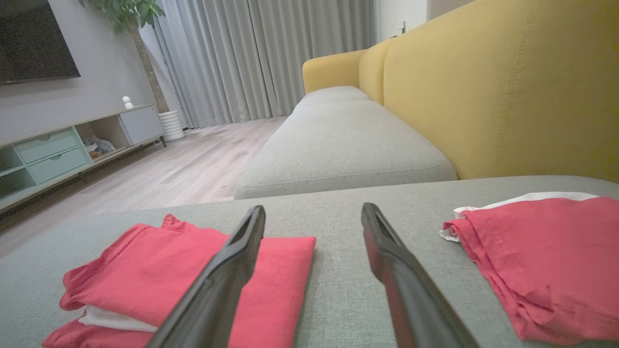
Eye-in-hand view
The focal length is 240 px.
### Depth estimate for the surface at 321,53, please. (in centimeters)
321.2 cm

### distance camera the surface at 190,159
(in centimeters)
217.3 cm

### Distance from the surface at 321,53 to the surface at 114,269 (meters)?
3.594 m

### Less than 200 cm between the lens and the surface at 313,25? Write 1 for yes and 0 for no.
0

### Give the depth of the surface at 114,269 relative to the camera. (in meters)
0.222 m

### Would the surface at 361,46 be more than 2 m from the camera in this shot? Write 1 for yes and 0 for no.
1

